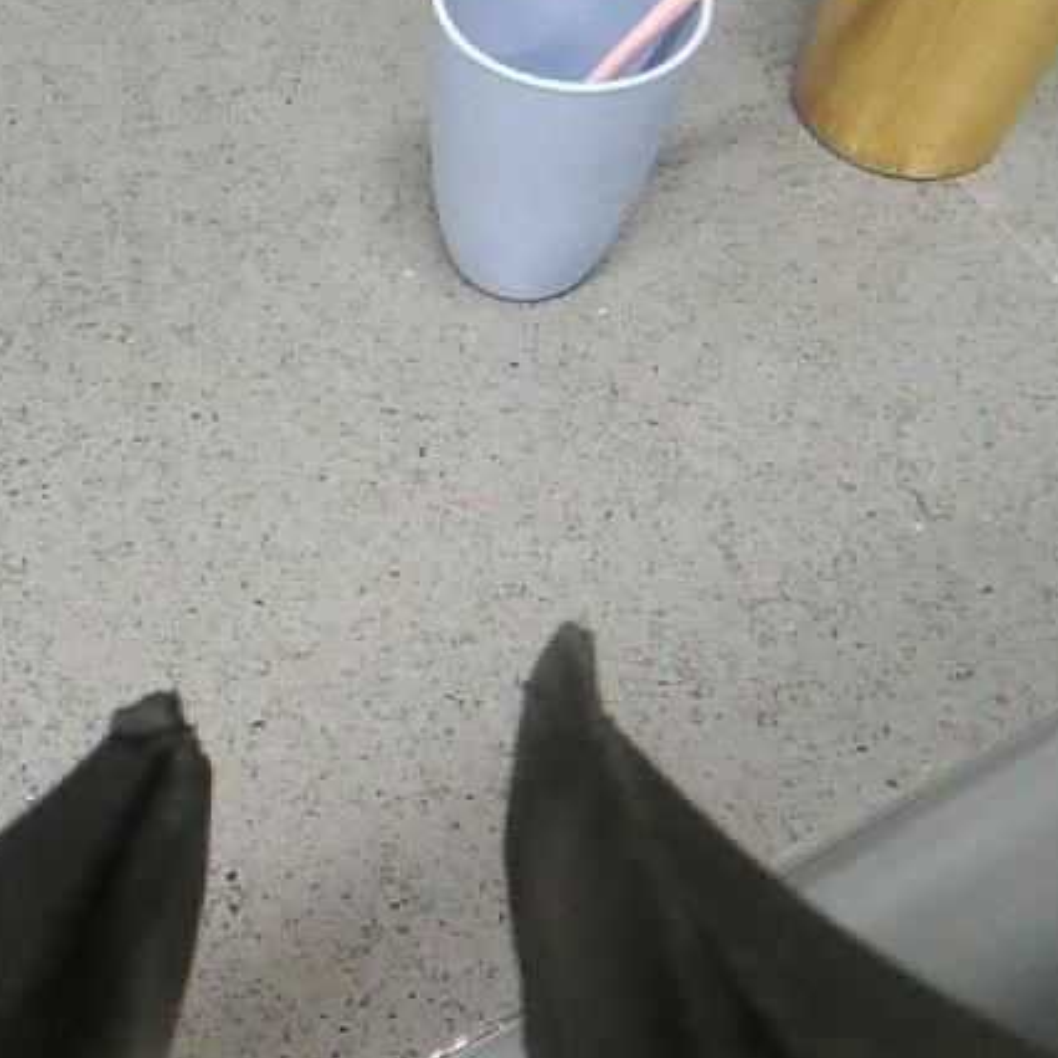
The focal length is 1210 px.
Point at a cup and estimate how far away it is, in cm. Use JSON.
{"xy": [542, 152], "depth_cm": 34.2}
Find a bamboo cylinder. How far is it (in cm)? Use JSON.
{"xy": [930, 58], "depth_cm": 41.0}
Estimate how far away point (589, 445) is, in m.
0.39
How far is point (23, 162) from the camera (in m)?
0.45
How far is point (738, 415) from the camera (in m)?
0.40
